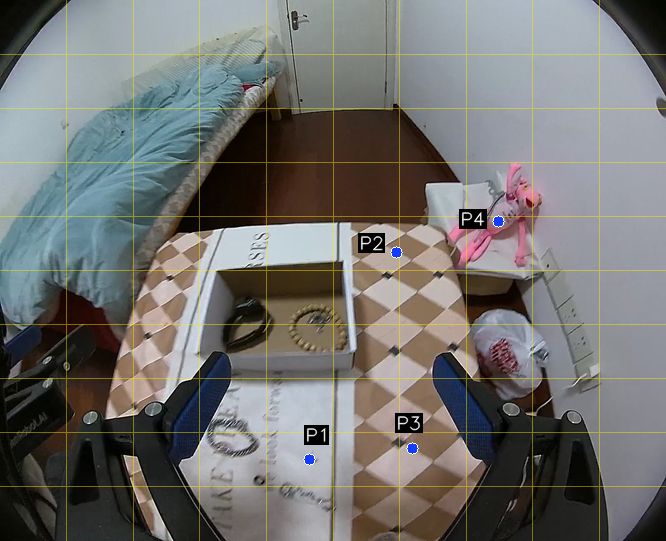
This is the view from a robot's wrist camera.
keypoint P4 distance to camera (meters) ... 0.70
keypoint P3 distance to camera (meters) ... 0.25
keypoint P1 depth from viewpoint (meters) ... 0.25
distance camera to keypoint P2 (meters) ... 0.41
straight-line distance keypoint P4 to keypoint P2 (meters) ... 0.54
